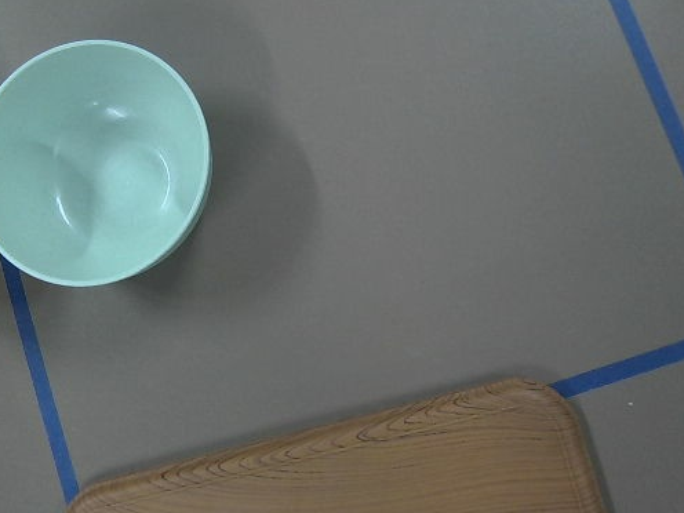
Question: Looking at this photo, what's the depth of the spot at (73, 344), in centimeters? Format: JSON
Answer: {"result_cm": 41.9}

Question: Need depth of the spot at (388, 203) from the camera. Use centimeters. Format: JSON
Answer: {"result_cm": 40.9}

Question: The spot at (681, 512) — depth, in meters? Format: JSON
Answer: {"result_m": 0.368}

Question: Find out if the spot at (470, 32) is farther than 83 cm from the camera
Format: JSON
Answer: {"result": false}

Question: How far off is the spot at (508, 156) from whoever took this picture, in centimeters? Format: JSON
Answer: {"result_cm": 40.6}

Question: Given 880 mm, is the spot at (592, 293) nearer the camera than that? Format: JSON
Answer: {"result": true}

